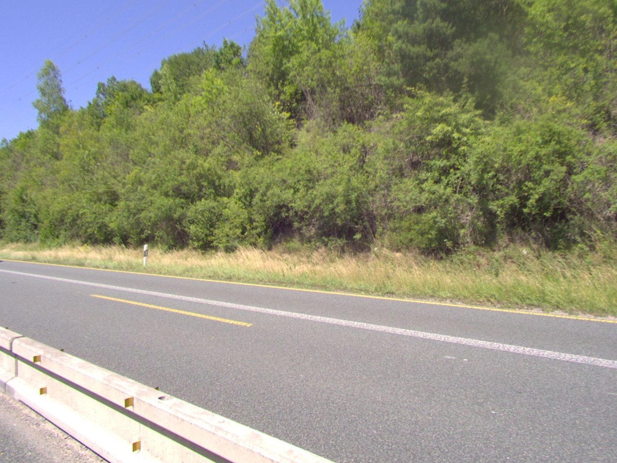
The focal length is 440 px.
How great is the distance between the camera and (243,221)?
18.3 m

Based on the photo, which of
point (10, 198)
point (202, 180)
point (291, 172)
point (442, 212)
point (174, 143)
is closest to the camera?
point (442, 212)

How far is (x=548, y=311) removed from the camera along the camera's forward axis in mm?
8108

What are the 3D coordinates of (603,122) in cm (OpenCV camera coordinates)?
(907, -325, 1378)

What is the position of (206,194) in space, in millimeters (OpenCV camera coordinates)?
(-4679, -1663, 19839)

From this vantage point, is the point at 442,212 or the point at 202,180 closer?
the point at 442,212

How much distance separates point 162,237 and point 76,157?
66.4ft

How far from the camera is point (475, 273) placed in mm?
11366

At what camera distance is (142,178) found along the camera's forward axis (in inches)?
907

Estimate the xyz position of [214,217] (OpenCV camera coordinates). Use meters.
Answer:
(-4.20, -0.59, 19.26)

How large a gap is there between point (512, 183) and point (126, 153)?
2599 centimetres

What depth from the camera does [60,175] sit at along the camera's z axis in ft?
114

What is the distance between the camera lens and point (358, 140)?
17.2 metres

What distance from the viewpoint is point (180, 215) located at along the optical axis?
2005 centimetres

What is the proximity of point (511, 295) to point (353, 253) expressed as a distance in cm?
634

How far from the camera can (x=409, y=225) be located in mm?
13801

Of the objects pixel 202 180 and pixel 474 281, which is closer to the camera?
pixel 474 281

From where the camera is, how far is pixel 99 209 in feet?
82.0

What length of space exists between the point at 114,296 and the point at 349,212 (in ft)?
24.5

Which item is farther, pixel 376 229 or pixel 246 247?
pixel 246 247

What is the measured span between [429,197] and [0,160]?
63.6 meters

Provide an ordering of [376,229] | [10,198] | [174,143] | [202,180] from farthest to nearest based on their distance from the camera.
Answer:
[10,198], [174,143], [202,180], [376,229]

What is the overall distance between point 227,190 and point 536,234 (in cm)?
1252
